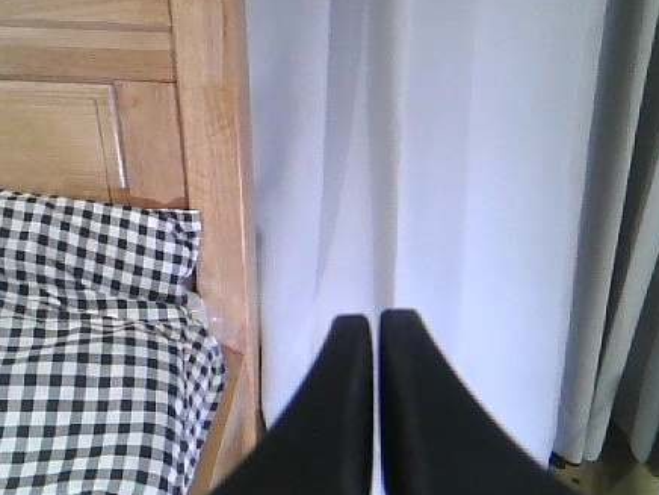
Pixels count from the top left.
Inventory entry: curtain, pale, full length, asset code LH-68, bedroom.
Compute the depth of point column 433, row 41 in camera coordinates. In cm, please. Answer in a sentence. -> Point column 433, row 41 sits about 79.4 cm away.
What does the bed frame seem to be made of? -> The bed frame seems to be made of wood.
What is the depth value of the bed post at column 204, row 117? In cm, please. Answer in a sentence. -> It's 76.9 cm away.
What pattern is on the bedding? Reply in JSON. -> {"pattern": "checked"}
Looking at this photo, is point column 410, row 267 farther from the camera than point column 182, row 62? Reply YES or NO. -> YES
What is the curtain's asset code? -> The curtain's asset code is LH-68.
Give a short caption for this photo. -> A bed stands beside a long, pale curtain, with dark gripper fingers in the foreground.
Depth-wise, which is further back, point column 544, row 358 or point column 200, row 208? Answer in a sentence. -> It would be point column 544, row 358.
